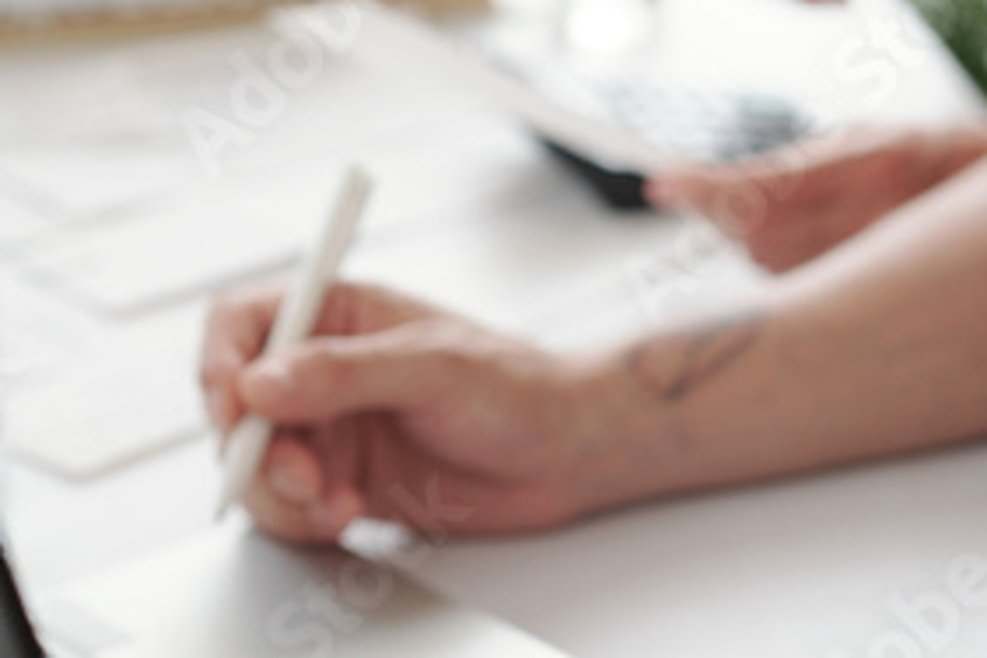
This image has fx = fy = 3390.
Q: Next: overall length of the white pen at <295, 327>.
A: 5.0 in
